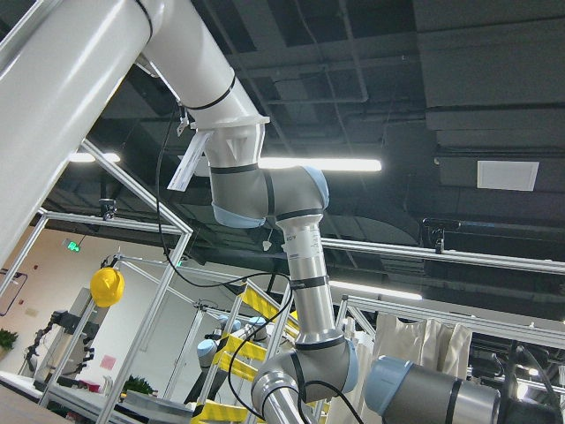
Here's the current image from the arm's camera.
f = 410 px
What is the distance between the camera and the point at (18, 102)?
0.49 m

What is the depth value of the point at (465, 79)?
3.04 m

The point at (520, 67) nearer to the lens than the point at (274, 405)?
No

